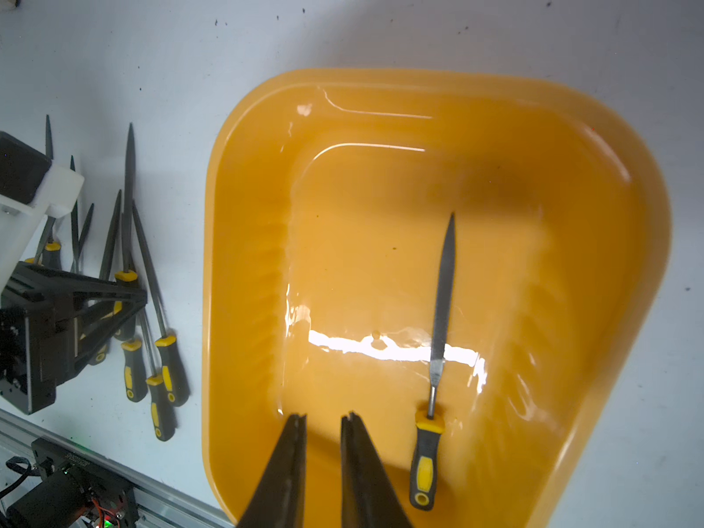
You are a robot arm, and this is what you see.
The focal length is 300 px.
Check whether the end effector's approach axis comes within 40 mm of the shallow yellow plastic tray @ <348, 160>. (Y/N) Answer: N
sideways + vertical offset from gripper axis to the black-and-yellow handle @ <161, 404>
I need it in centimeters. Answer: left 15 cm and down 15 cm
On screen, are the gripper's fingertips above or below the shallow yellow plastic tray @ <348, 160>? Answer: below
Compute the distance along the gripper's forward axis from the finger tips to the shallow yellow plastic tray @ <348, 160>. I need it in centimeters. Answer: 12 cm
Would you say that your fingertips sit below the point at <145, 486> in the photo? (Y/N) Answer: N
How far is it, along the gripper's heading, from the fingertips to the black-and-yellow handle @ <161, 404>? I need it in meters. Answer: 0.13 m
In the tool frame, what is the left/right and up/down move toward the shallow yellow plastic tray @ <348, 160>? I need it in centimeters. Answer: right 2 cm and up 6 cm
